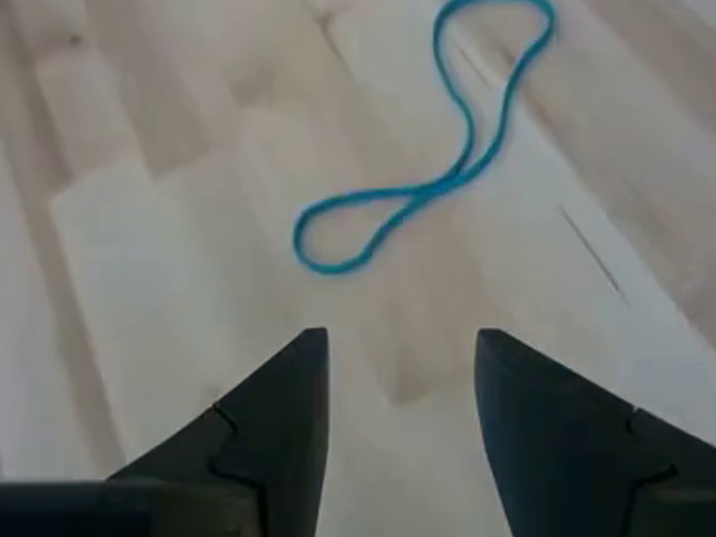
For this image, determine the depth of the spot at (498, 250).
About 20.4 cm
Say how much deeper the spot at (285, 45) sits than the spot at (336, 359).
About 4.9 cm
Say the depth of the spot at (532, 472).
About 8.2 cm
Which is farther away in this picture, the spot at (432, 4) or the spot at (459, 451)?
The spot at (432, 4)
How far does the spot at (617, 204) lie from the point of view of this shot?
About 20.2 cm
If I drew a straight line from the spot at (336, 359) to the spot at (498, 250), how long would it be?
About 6.3 cm
